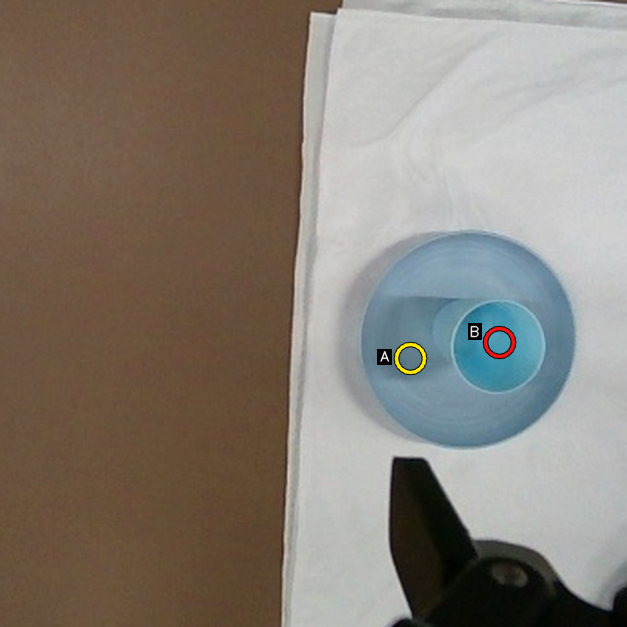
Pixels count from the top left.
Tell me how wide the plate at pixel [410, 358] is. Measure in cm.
Just about 19.6 centimetres.
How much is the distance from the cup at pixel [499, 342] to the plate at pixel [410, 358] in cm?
It comes to 8.0 centimetres.
